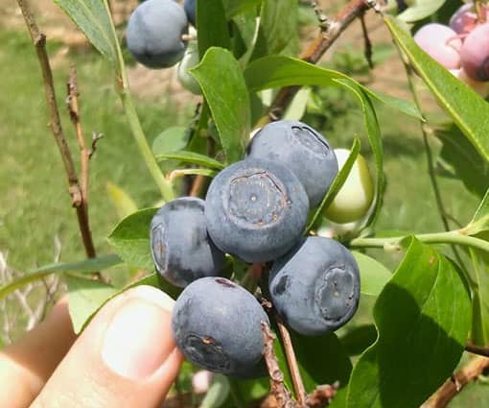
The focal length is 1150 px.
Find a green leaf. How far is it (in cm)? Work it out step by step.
Pixel: (310, 77)
Endpoints: (248, 65), (419, 111)
Size in pixels = √((419 − 248)² + (111 − 65)²) = 177 px
True size ≈ 3.2 cm
Depth = focal length × true size / size in pixels = 1150 × 3.2 / 177 = 20.8 cm
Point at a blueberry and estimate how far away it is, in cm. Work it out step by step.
Pixel: (256, 209)
Endpoints: (207, 225), (306, 195)
Size in pixels = √((306 − 207)² + (225 − 195)²) = 103 px
True size ≈ 1.7 cm
Depth = focal length × true size / size in pixels = 1150 × 1.7 / 103 = 19.0 cm
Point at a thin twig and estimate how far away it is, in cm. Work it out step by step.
Pixel: (79, 132)
Endpoints: (71, 66), (86, 204)
Size in pixels = √((86 − 71)² + (204 − 66)²) = 139 px
True size ≈ 3.1 cm
Depth = focal length × true size / size in pixels = 1150 × 3.1 / 139 = 25.6 cm
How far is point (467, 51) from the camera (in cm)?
25.8
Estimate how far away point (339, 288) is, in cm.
19.0
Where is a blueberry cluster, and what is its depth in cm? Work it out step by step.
Pixel: (256, 236)
Endpoints: (210, 369), (304, 125)
Size in pixels = √((304 − 210)² + (369 − 125)²) = 261 px
True size ≈ 4.3 cm
Depth = focal length × true size / size in pixels = 1150 × 4.3 / 261 = 18.9 cm
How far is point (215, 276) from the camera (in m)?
0.194
